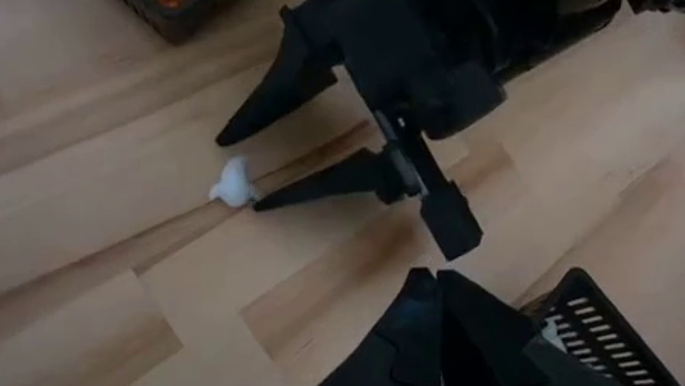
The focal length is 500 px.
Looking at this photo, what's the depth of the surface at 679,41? around 42.2 centimeters
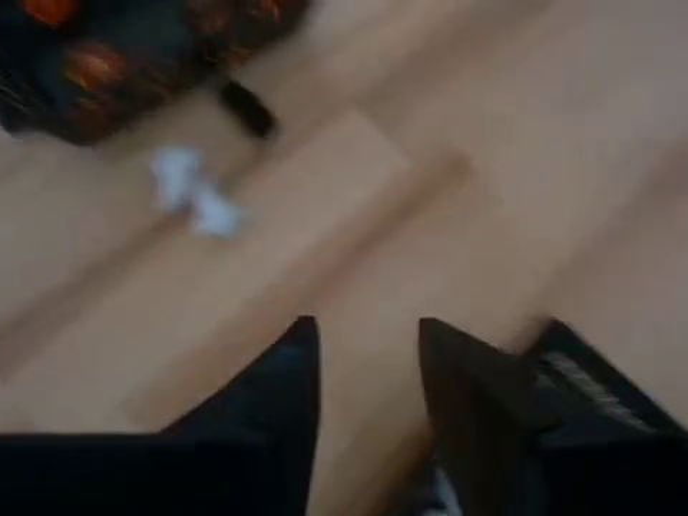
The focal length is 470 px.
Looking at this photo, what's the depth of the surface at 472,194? around 24.1 centimeters
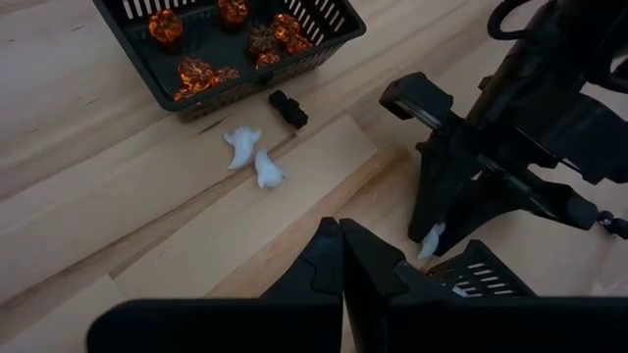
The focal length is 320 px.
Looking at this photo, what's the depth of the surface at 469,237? around 27.5 centimeters
